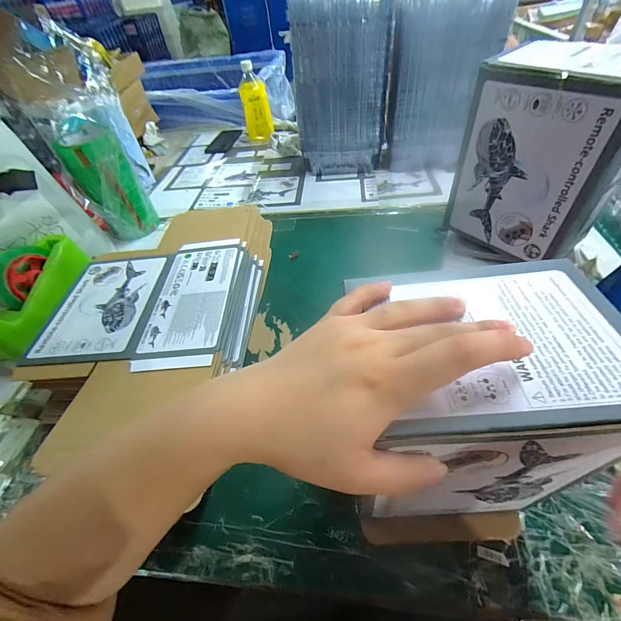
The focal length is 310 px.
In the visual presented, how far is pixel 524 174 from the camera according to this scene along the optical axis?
1.148 ft

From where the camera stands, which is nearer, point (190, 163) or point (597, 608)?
point (597, 608)

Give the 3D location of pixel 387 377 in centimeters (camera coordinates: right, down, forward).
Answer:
(3.4, 3.0, 13.9)

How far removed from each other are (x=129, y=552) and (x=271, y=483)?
0.180m

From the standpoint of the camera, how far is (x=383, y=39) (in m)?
0.595

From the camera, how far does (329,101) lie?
667mm

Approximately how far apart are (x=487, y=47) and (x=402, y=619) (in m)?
0.884

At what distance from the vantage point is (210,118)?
1110 mm

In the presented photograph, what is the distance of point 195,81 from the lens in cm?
147.7

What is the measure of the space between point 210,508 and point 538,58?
22.23 inches

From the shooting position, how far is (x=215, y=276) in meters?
0.454

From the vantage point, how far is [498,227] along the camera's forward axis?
40.5 centimetres

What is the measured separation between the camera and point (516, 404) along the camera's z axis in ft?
0.484

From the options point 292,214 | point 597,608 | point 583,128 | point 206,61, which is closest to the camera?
point 597,608

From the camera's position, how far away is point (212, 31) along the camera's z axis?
1.727 m

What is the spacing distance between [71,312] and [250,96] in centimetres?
77.5

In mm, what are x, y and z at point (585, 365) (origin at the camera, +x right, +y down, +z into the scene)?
(137, 27, 156)

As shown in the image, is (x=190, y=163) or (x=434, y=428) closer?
(x=434, y=428)

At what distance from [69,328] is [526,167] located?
587mm

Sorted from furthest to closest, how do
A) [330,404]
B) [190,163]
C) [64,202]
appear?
[190,163]
[64,202]
[330,404]

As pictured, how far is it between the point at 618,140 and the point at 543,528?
0.351 meters

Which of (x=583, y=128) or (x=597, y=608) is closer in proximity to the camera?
(x=597, y=608)

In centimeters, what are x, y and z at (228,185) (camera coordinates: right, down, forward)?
(-21.2, -32.3, 81.2)
